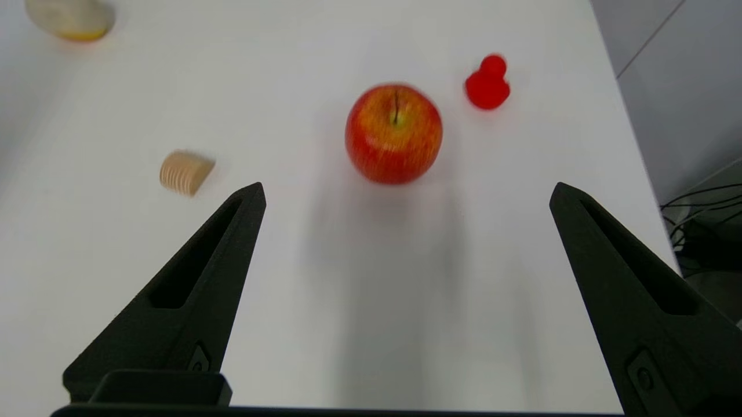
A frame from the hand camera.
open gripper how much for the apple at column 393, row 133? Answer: Around 7.7 centimetres across.
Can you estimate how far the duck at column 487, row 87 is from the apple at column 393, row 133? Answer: Somewhere around 14.5 centimetres.
